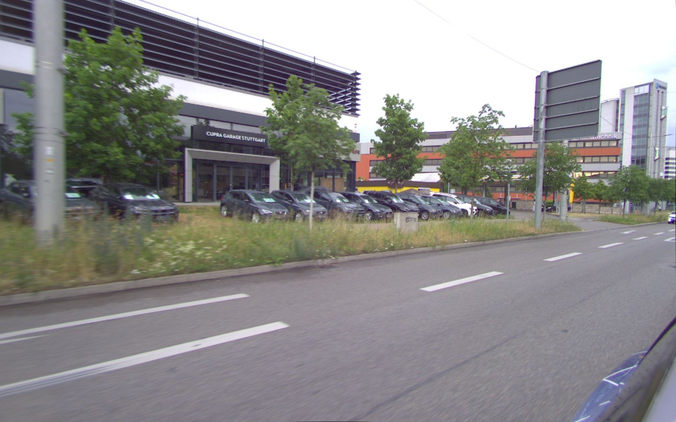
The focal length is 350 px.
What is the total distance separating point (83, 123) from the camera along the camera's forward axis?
13729 millimetres

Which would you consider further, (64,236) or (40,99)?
(64,236)

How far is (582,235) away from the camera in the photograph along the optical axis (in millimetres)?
19240

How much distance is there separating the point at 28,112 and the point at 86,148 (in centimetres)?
412

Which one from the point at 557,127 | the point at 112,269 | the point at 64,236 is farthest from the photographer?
the point at 557,127

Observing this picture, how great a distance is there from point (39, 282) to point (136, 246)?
1747 millimetres

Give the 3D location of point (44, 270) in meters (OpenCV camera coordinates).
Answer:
(-4.96, 1.06, 6.01)

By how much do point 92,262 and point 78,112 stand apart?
9428mm

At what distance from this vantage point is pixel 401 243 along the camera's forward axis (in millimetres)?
11670

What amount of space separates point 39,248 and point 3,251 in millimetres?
694

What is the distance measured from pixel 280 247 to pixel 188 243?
217 cm

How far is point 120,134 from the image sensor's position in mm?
17562

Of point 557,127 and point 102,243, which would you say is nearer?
point 102,243

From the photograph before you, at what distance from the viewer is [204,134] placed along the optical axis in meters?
25.6

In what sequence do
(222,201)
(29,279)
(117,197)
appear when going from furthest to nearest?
(222,201) → (117,197) → (29,279)

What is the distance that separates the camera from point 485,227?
16.6 meters

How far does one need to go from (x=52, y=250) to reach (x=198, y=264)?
2.48 metres

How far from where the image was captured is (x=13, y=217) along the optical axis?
7691 millimetres

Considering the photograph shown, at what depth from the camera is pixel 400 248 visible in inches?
436

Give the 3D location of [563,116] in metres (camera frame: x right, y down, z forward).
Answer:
(12.60, -4.79, 19.17)

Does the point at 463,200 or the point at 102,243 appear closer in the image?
the point at 102,243

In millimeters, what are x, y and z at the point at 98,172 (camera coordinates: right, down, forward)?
(-9530, -1332, 14161)

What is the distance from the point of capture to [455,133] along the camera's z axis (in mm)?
16623
